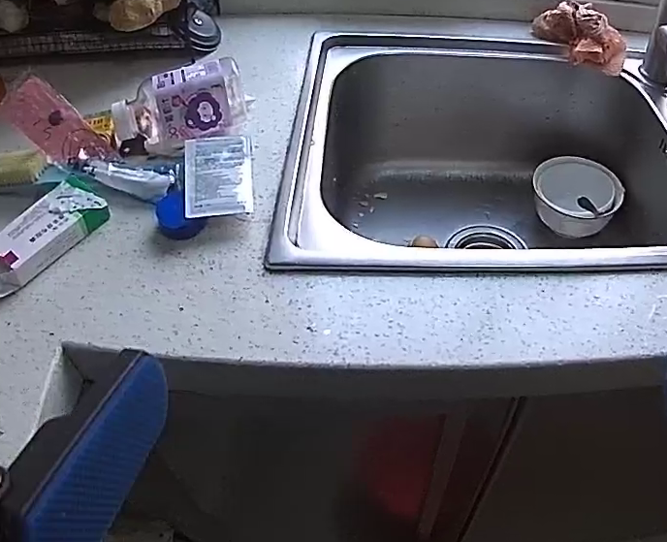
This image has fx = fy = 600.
camera-to-spot at (22, 415) distance ... 0.37m
the sachet seen at (218, 177) vs the counter seen at (512, 306) closest ... The counter
range the spot at (22, 415) to the counter seen at (512, 306) ... 0.37m
lens-to-spot at (211, 0) distance ... 0.74m
farther one between the spot at (51, 242) and the spot at (474, 472) ... The spot at (474, 472)
